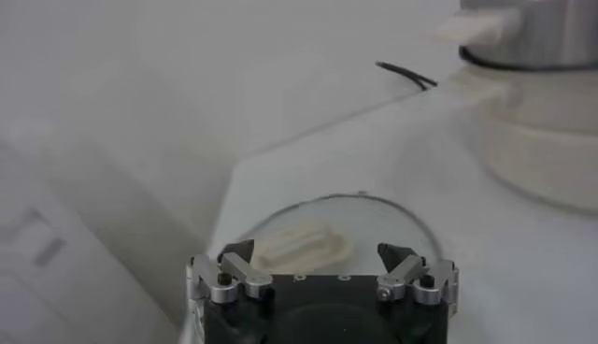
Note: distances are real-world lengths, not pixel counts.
[request] Can you measure pixel 208,129 to pixel 98,107? A rough figure will do.
[reply] 22 centimeters
[request] distance camera pixel 390,111
A rough figure will do.
[reply] 65 centimeters
[request] Tell me: pixel 98,107 or pixel 305,321, which is nearer the camera?
[reply] pixel 305,321
[request] What's the depth to pixel 248,149? A rough figure will do.
[reply] 70 centimeters
[request] Could you estimate how far pixel 577,150 is from the camera? A rough figure will do.
[reply] 27 centimeters
[request] please estimate depth for pixel 208,129
A rough figure will do.
[reply] 67 centimeters
[request] depth of pixel 411,224
A rough figure will do.
[reply] 37 centimeters
[request] What's the length of the vector from pixel 411,224 to pixel 305,321? A rough figure will do.
[reply] 27 centimeters
